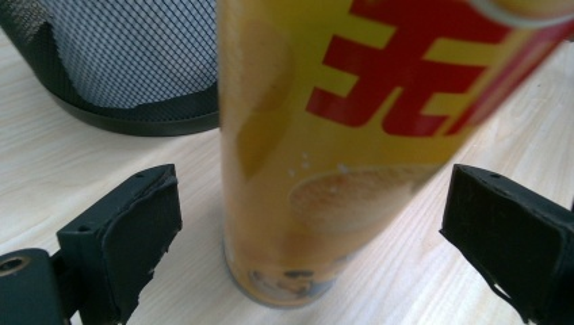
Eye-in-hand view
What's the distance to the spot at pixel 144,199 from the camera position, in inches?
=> about 2.9 inches
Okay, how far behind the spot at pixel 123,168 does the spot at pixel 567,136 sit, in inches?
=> about 2.8 inches
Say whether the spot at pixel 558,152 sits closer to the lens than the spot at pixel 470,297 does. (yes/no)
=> no
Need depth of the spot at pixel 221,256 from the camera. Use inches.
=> about 6.6 inches
